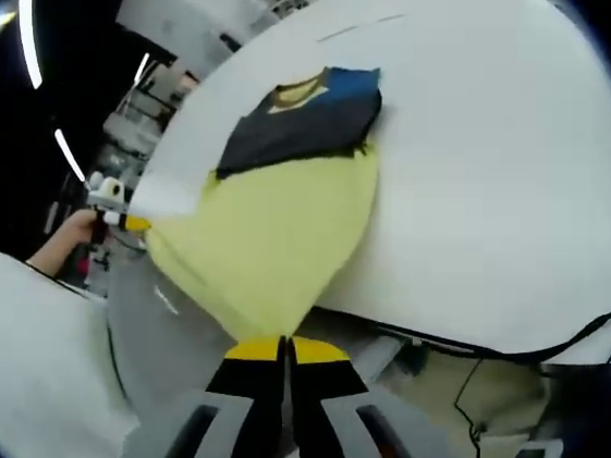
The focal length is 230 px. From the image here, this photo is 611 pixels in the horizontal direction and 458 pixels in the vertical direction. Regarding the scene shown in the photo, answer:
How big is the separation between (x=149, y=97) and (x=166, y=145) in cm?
565.1

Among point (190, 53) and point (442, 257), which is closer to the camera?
point (442, 257)

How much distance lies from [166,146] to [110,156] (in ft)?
17.988

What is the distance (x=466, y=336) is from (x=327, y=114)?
11.75 inches

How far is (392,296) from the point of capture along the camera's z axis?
0.576ft

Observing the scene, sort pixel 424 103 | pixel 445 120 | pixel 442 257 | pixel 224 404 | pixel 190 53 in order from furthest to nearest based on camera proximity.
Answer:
pixel 190 53 > pixel 424 103 > pixel 445 120 > pixel 442 257 > pixel 224 404

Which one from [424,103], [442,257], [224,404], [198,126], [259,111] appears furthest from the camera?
[198,126]

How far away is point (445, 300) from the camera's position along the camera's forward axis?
0.484 feet

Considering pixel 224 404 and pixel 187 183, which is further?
pixel 187 183

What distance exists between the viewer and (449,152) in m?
0.183

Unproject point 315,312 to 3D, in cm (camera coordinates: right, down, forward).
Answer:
(1.0, 8.1, 21.4)

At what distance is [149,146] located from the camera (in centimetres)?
497.3

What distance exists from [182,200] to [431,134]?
1.889 ft

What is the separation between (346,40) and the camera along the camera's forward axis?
37.0cm

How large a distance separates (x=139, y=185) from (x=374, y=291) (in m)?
1.754

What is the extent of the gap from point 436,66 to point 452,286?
278 millimetres

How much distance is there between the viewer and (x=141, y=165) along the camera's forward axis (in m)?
4.921

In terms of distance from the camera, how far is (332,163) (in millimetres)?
257

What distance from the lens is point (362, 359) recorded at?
0.164 m

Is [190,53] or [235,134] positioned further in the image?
[190,53]

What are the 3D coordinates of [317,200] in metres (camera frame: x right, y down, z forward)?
(0.013, -0.030, 0.244)

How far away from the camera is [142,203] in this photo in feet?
3.263

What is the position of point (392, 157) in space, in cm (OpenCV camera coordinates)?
(9.1, -7.5, 22.1)
